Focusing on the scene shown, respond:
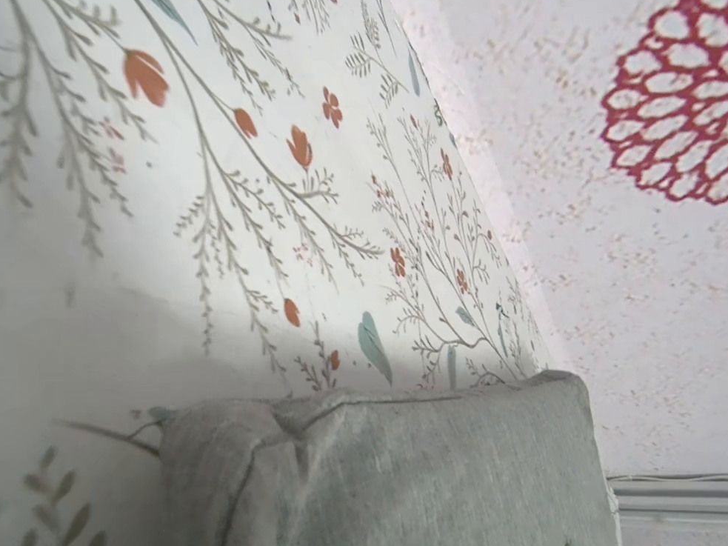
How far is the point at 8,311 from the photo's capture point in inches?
3.30

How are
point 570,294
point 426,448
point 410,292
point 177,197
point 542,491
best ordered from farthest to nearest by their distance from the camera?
point 570,294
point 410,292
point 542,491
point 426,448
point 177,197

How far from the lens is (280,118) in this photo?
0.192 m

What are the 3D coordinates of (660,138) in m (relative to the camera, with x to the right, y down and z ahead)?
(0.198, -0.085, 0.416)

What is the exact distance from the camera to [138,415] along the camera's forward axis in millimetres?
104

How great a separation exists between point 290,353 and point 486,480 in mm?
87

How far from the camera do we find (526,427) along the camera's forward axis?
243 mm

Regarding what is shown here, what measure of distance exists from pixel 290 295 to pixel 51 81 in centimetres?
9.3

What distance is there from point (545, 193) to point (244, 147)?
0.337 m

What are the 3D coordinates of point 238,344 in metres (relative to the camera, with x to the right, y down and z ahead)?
(-0.038, 0.020, 0.140)

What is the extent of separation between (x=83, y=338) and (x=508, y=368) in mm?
337

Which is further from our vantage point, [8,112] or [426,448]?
[426,448]

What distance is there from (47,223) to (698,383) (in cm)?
61.8

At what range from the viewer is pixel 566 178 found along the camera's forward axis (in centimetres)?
44.2

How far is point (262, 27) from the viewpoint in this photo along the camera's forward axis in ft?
0.640

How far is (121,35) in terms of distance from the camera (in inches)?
5.07

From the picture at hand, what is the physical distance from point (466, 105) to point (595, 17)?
85mm

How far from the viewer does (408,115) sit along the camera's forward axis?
31.7 cm

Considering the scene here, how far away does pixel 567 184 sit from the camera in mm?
446

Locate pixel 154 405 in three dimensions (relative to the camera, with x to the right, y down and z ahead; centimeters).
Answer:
(-5.0, 2.9, 10.8)

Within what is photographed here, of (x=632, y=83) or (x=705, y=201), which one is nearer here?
(x=632, y=83)

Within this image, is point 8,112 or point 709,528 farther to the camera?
point 709,528

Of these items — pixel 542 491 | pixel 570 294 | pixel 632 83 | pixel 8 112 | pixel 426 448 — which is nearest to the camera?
pixel 8 112
